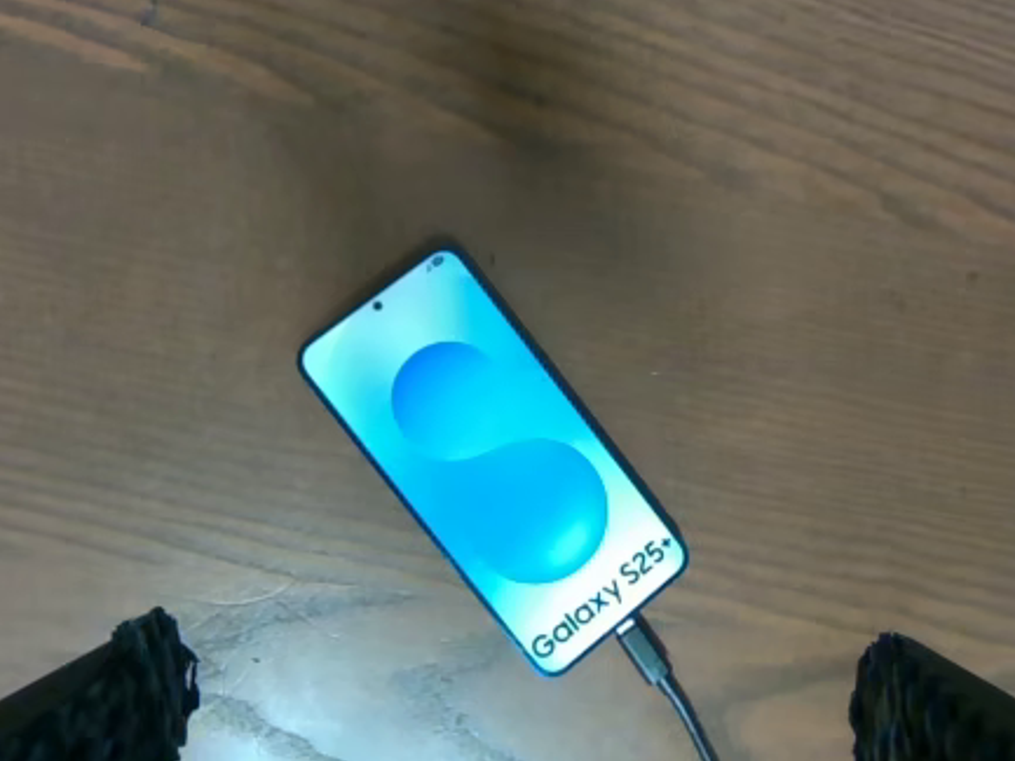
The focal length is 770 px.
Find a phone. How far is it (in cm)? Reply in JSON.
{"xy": [434, 378], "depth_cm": 28.5}
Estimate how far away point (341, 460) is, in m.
0.286
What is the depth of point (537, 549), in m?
0.287
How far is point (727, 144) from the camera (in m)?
0.319
